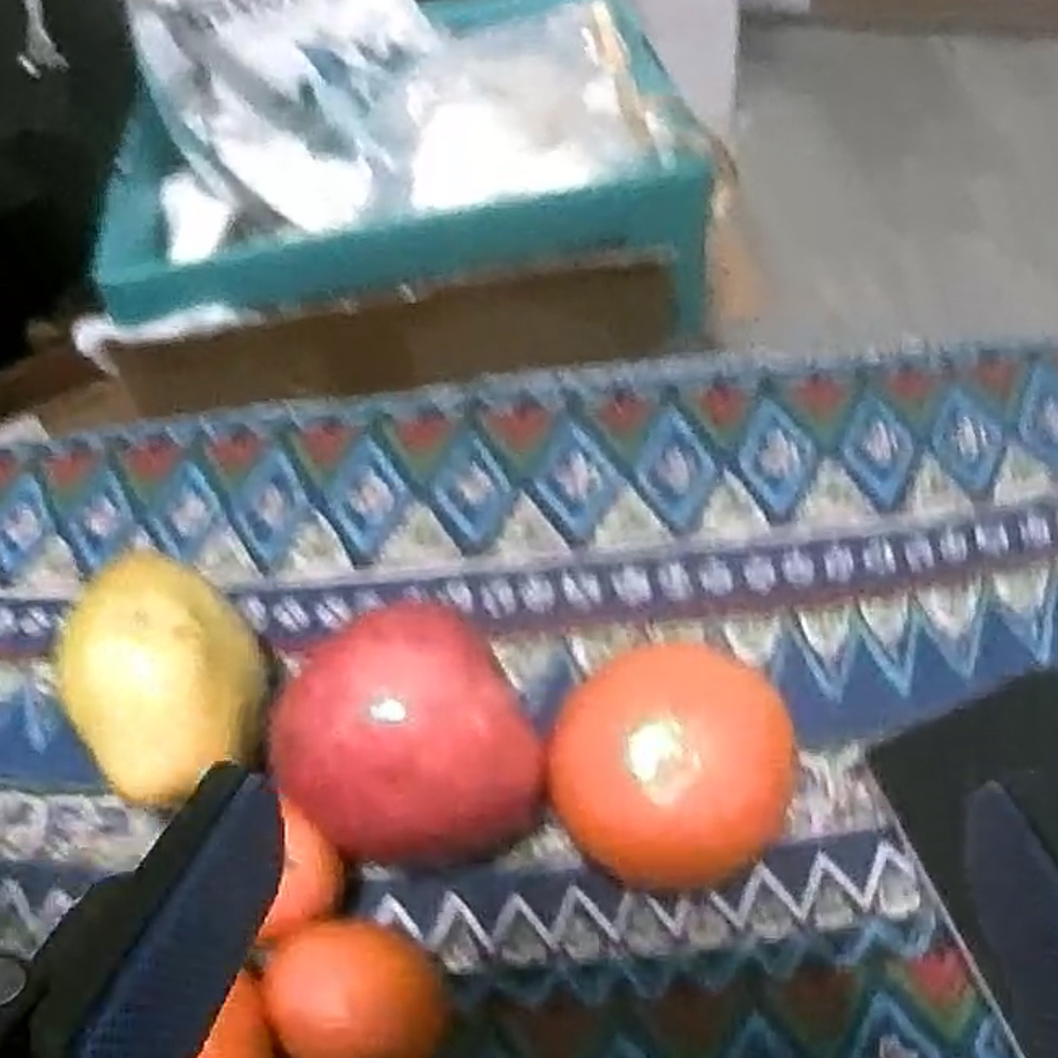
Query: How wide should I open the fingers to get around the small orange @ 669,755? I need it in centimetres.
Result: approx. 6.3 centimetres
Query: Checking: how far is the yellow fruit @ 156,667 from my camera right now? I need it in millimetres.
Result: approx. 254 millimetres
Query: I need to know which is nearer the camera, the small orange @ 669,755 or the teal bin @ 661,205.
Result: the small orange
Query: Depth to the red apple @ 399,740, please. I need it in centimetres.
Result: approx. 23.5 centimetres
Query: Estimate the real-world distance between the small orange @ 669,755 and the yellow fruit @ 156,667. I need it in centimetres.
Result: approx. 14.2 centimetres
